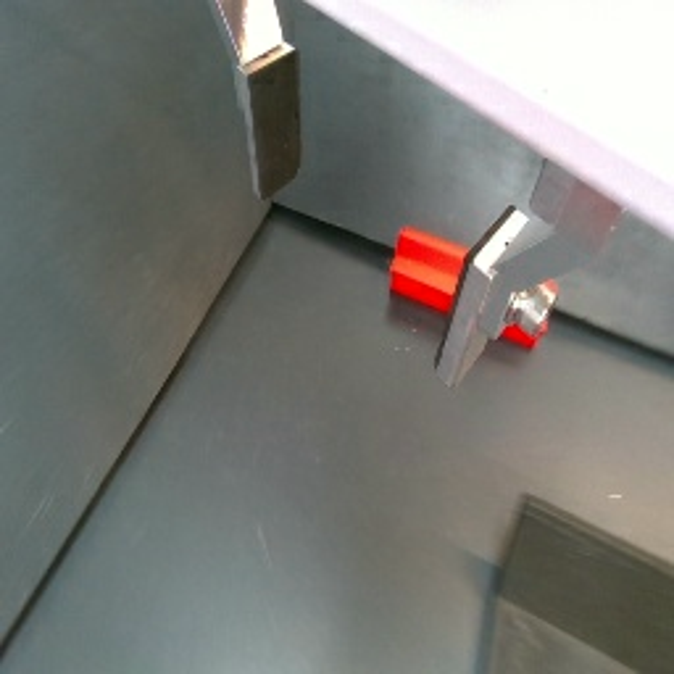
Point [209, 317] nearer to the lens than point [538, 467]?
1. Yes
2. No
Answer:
2. No
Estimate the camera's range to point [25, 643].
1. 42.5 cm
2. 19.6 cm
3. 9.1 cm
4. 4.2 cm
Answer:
2. 19.6 cm
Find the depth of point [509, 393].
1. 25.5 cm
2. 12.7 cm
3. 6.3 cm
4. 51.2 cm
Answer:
1. 25.5 cm
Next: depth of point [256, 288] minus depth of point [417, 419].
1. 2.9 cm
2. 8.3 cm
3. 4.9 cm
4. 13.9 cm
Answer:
3. 4.9 cm
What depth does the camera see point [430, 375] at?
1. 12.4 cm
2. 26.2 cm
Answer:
2. 26.2 cm
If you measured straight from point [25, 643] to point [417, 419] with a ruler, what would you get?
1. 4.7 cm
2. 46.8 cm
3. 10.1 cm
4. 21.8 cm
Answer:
4. 21.8 cm
